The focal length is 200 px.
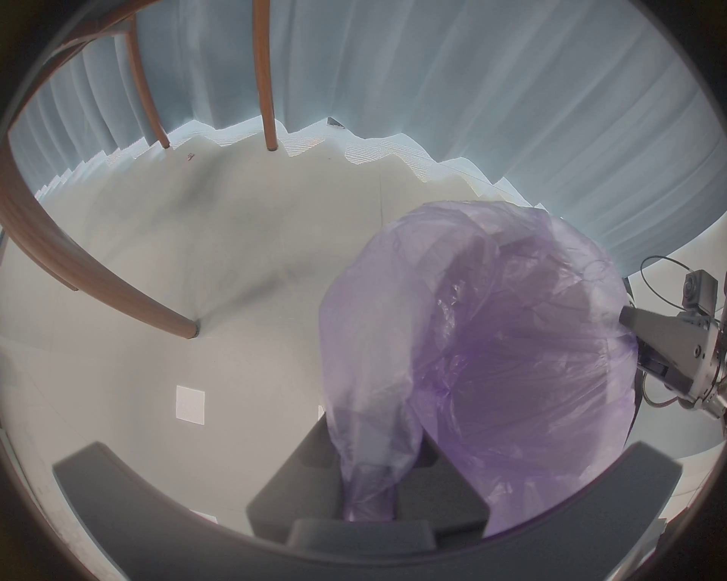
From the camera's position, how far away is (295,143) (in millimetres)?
394

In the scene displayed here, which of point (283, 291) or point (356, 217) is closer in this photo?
point (283, 291)

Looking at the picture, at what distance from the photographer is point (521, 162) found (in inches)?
17.25

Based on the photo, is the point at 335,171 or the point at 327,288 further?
the point at 335,171

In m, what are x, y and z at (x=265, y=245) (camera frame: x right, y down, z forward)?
(-0.163, -0.076, 0.302)

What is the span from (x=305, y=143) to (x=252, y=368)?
49.6cm

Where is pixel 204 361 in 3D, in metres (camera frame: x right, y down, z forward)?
(-0.230, 0.101, 0.226)

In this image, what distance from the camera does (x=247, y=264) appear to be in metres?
0.285

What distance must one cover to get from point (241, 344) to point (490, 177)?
0.794 meters

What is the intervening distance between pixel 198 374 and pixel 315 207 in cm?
34.1

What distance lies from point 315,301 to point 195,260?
0.723ft

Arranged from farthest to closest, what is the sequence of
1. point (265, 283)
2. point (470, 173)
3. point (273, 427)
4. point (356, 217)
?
1. point (470, 173)
2. point (356, 217)
3. point (265, 283)
4. point (273, 427)

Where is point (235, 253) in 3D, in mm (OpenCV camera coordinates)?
(-210, -62, 285)

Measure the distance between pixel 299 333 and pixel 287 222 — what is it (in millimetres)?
195

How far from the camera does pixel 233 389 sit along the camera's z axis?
226mm

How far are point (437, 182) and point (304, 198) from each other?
34.8cm

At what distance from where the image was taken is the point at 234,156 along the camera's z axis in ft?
1.132

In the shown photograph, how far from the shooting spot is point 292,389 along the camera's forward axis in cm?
24.7

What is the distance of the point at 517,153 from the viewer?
1.401ft

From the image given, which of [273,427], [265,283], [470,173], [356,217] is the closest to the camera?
[273,427]

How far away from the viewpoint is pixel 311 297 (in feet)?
0.967

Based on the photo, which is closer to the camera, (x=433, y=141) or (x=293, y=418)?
(x=293, y=418)

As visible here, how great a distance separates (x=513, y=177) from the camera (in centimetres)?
49.4
